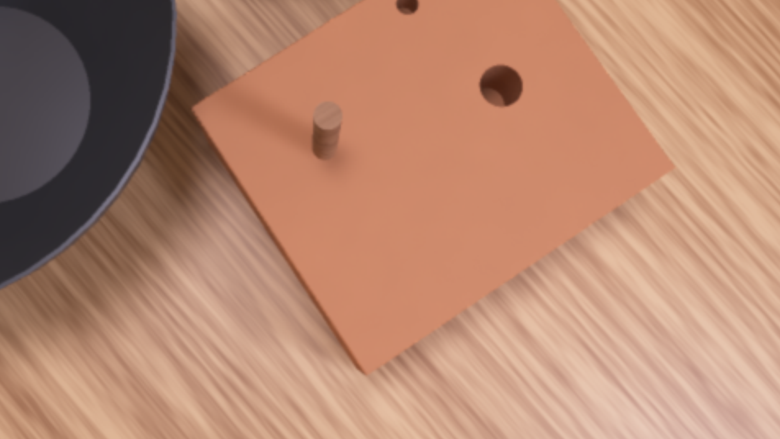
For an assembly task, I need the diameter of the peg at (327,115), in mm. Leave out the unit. 8
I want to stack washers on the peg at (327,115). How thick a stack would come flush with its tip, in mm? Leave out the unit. 41
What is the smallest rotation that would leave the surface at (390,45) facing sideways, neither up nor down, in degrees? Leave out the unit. 90
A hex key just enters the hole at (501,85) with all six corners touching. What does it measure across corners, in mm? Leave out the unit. 14
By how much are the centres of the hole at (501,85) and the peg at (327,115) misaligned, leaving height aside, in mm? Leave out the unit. 61
